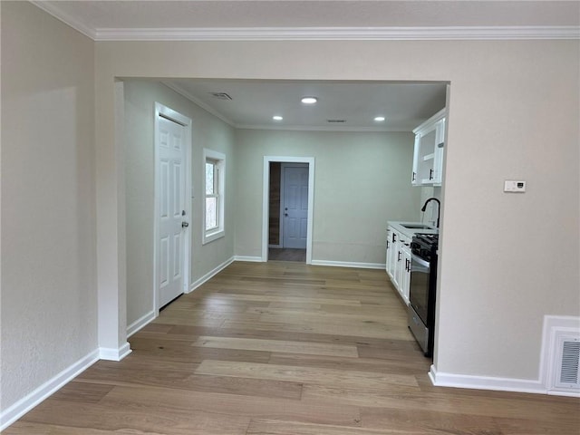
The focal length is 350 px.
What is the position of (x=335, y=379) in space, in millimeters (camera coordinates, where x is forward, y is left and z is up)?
(2580, -340, -1202)

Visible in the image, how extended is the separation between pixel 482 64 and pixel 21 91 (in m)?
2.87

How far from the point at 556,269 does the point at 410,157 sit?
13.1 feet

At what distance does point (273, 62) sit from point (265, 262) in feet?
14.9

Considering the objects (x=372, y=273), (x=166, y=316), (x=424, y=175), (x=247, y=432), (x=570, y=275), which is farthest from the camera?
(x=372, y=273)

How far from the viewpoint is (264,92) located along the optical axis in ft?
12.9

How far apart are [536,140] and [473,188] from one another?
20.0 inches

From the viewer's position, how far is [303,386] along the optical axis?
2477 millimetres

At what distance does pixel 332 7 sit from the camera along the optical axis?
82.1 inches

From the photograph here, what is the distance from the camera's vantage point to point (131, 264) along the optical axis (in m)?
3.21

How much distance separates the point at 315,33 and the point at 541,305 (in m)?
2.45

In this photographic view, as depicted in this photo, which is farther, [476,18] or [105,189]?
[105,189]

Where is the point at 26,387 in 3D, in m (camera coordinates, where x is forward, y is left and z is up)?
(2.11, 1.60, -1.03)

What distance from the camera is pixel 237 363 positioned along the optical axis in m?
2.77

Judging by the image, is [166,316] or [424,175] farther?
[424,175]

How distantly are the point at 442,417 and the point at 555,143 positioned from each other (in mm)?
1944

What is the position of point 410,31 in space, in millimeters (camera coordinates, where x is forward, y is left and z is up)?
(2326, -805, 1248)

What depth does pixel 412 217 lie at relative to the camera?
6.16m

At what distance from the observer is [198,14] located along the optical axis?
7.30 ft

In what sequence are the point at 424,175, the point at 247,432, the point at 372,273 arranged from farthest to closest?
the point at 372,273 > the point at 424,175 > the point at 247,432

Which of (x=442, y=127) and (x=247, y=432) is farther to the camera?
(x=442, y=127)

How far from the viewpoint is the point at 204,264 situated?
5.05 m

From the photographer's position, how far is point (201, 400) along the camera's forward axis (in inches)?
90.4
